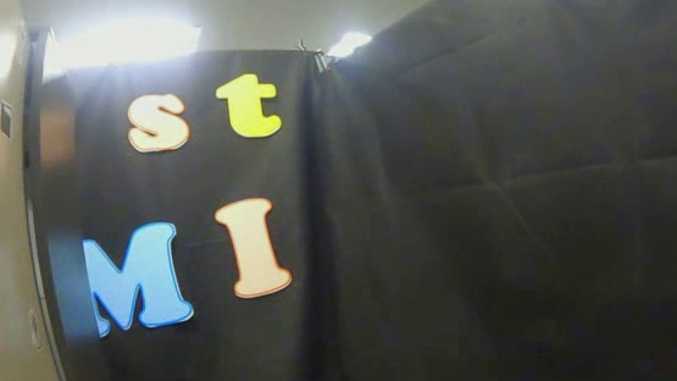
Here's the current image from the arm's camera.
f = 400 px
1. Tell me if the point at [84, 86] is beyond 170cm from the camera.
Nope.
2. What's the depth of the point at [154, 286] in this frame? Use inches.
Approximately 36.0in.
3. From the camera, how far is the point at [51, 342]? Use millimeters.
Approximately 337mm.
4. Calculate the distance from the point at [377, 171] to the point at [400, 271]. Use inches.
Approximately 12.3in.
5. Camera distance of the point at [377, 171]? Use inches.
Approximately 42.3in.
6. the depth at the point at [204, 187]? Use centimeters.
Approximately 108.9cm.
